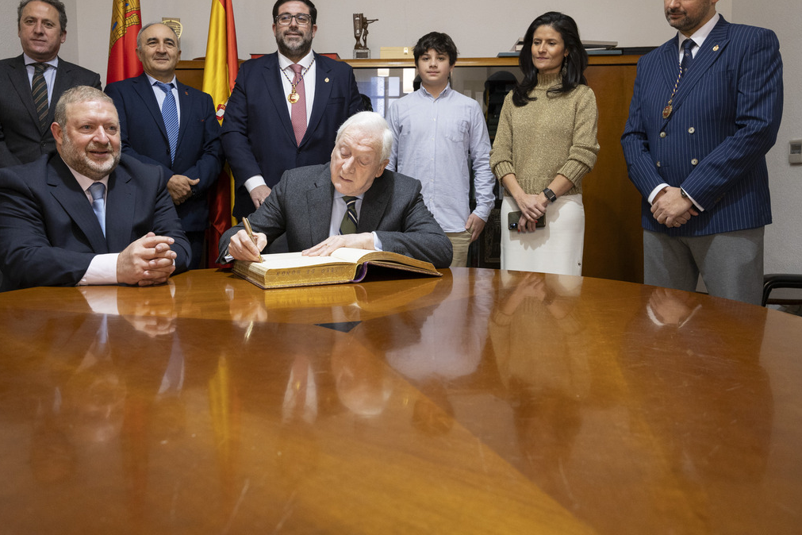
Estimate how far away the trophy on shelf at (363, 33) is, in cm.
446.5
